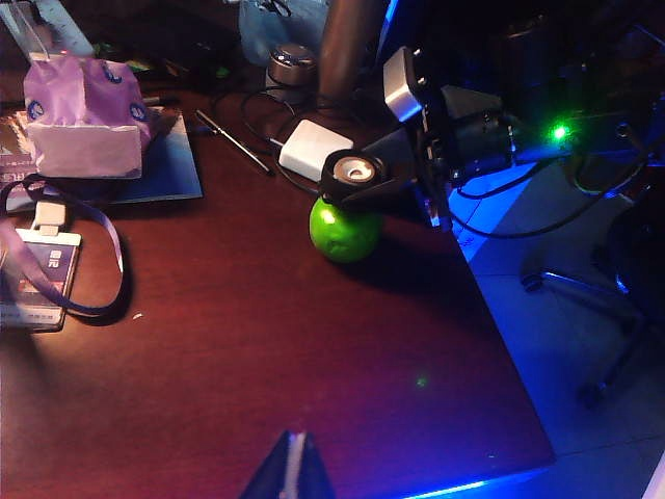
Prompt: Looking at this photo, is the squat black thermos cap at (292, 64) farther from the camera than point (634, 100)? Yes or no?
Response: yes

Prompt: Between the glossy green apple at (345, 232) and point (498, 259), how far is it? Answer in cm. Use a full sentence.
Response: A straight line from point (498, 259) to the glossy green apple at (345, 232) would be 138.6 cm long.

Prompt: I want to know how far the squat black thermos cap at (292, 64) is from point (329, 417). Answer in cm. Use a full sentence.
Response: The direct distance between the squat black thermos cap at (292, 64) and point (329, 417) works out to 47.4 cm.

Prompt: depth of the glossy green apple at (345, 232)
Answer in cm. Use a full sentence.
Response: The glossy green apple at (345, 232) lies at roughly 49.1 cm from the camera.

